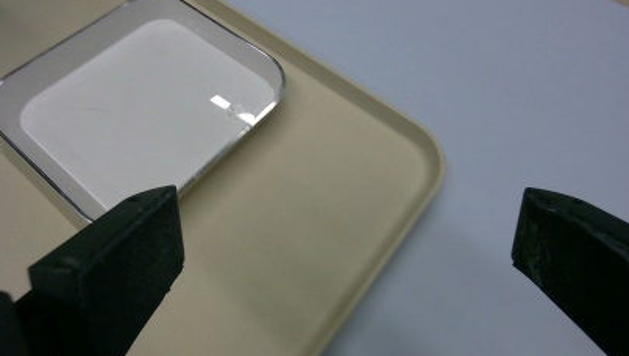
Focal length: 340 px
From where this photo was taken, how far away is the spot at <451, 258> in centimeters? It's 19.7 cm away.
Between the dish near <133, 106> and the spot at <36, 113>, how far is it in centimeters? It's about 6.5 cm.
